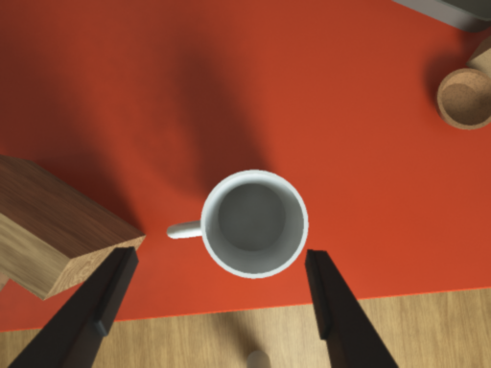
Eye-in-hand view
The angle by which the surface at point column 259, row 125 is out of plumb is 90 deg.
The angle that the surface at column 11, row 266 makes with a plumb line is 90 deg.
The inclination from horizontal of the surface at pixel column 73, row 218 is 90 deg.
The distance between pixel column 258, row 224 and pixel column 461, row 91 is 27.1 centimeters.
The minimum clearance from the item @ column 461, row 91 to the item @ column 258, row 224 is 19.0 centimeters.
